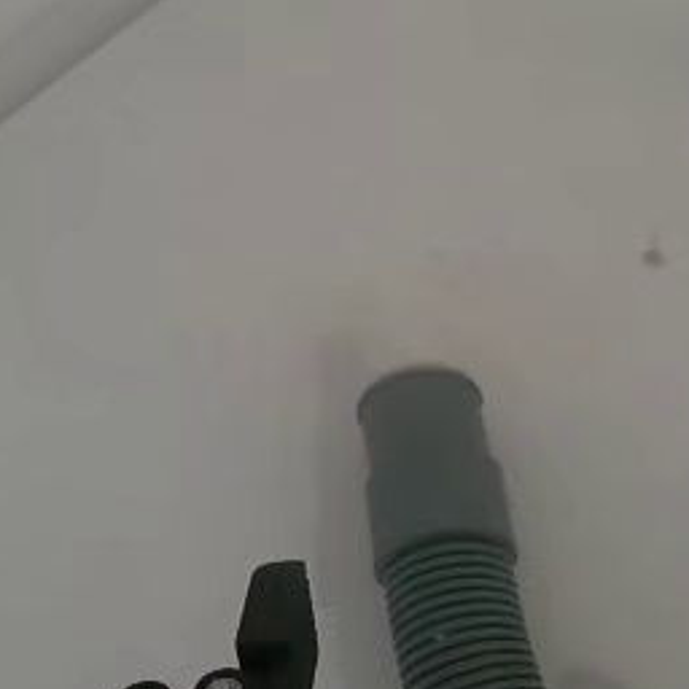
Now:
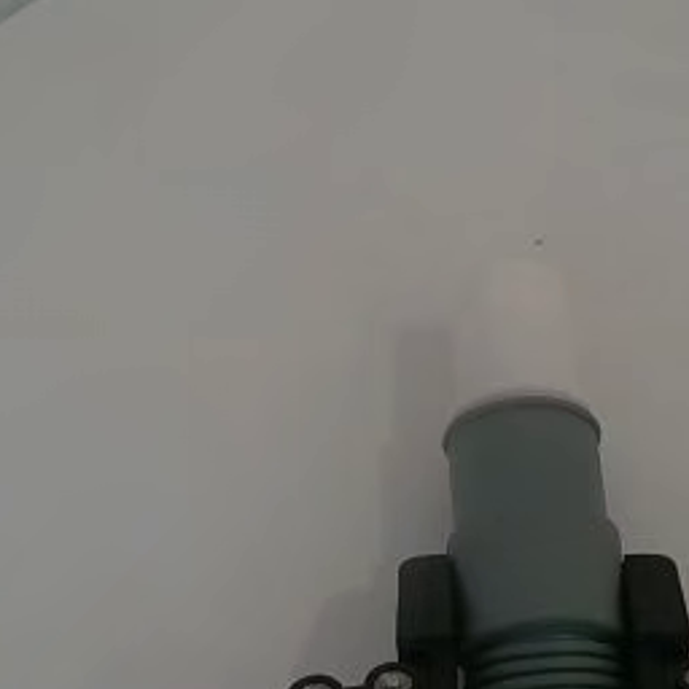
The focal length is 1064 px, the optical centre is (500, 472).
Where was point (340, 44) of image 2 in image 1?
[264, 116]
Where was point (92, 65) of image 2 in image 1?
[66, 158]
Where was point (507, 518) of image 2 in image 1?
[410, 457]
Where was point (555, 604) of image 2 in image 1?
[448, 512]
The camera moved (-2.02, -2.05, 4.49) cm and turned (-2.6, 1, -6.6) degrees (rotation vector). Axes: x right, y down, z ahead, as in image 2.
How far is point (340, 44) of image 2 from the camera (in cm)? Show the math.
Same point in image 1: (264, 116)
Lens distortion: small
With the camera's turn undone = (264, 116) rotated by (2.6, -1, 6.6) degrees = (287, 34)
Parallax in x = 287 − 340 = -53 px
Pixels from centre = 287 − 500 = -213 px
Depth = (focal length × move right − pixels from centre × move ahead) / parallax = (1064 × (-2.02) − (-213) × 4.49) / (-53) = (-2149.28 − (-956.37)) / (-53) = -1192.91 / (-53) = 22.5 cm
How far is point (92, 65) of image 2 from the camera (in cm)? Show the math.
Same point in image 1: (66, 158)
Lens distortion: small
With the camera's turn undone = (66, 158) rotated by (2.6, -1, 6.6) degrees = (80, 52)
Parallax in y = 52 − 65 = -13 px
Pixels from centre = 52 − 472 = -420 px
Depth = (focal length × move down − pixels from centre × move ahead) / parallax = (1064 × (-2.05) − (-420) × 4.49) / (-13) = (-2181.2 − (-1885.8)) / (-13) = -295.4 / (-13) = 22.7 cm
